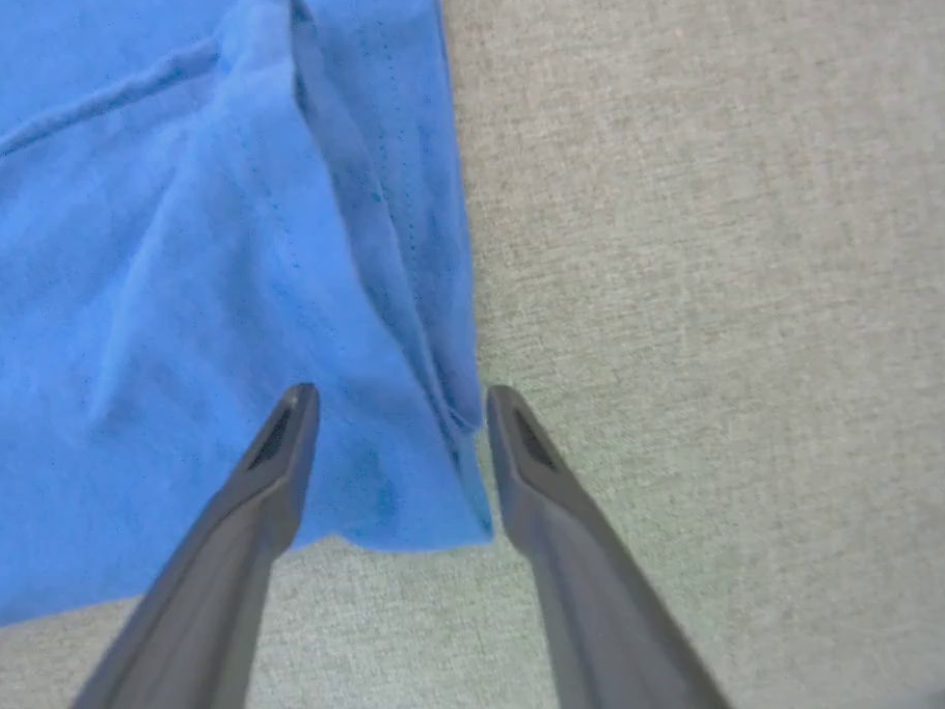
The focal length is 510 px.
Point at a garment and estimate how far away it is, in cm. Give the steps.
Location: (34, 331)
Opposite edges: (49, 111), (134, 592)
Size in the image = √((134 - 49)² + (592 - 111)²) = 488 px
Real size ≈ 11.5 cm
Distance from the camera = focal length × real size / size in the image = 510 × 11.5 / 488 = 12.0 cm
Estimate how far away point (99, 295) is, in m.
0.118
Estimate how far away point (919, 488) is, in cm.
11.3
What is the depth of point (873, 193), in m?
0.114
